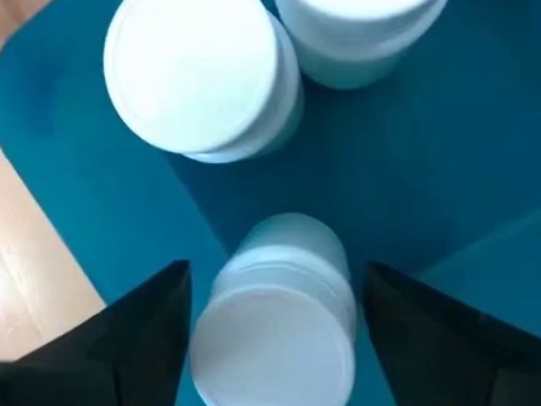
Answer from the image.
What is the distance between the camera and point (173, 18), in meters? Roughly 0.074 meters
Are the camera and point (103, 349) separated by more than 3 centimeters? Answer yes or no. Yes
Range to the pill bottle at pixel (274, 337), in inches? Roughly 3.1 inches
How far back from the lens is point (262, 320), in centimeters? Roughly 7.8 centimeters
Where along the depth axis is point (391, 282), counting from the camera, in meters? Roughly 0.093 meters
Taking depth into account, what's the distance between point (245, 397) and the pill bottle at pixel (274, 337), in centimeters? Roughly 1.4 centimeters
